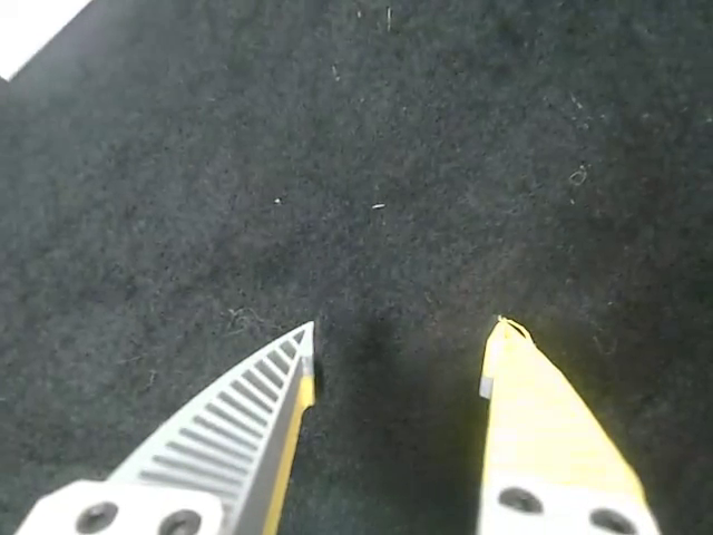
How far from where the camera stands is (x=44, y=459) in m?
0.144

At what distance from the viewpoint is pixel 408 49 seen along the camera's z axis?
0.138 metres

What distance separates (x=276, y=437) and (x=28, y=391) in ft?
0.299

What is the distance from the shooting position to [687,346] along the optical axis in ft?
0.455

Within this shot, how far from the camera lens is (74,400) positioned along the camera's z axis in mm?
144

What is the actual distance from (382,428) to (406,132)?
0.269 ft

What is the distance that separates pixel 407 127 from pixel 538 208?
1.66 inches

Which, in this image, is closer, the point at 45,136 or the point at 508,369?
the point at 508,369

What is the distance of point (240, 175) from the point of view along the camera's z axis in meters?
0.140

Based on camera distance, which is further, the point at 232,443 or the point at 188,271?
the point at 188,271

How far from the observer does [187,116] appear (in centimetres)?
14.0

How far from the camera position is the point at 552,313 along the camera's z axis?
0.139m

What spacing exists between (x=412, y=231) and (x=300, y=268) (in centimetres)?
3.3

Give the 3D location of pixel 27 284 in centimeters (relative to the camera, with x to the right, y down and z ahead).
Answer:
(-8.9, 0.7, 14.3)

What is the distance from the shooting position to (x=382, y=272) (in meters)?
0.140

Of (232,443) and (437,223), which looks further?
(437,223)

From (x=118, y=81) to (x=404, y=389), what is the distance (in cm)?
11.6

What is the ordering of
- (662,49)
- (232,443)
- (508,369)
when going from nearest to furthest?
(232,443) → (508,369) → (662,49)

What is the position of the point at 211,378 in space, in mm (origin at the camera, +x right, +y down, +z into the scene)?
(-37, 33, 142)

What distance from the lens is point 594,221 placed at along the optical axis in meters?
0.138

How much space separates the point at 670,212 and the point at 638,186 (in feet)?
0.036

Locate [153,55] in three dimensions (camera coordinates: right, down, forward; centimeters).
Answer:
(-5.3, -5.6, 14.0)

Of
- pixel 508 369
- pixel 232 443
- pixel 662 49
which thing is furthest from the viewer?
pixel 662 49
